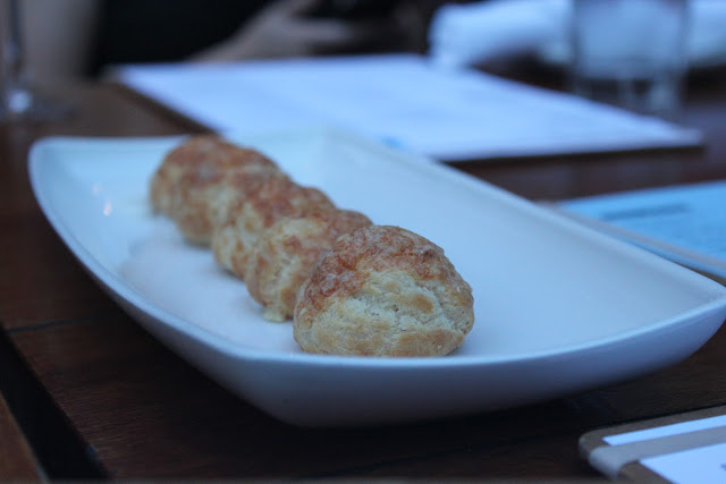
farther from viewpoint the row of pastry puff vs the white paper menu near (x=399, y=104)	The white paper menu.
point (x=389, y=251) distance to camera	0.381 m.
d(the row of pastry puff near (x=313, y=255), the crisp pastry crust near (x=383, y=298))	0.055 m.
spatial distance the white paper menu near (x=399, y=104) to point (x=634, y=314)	0.421 m.
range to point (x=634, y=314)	0.394 m.
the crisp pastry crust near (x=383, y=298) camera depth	0.374 m.
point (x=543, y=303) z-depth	0.415 m.
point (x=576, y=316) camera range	0.403 m.
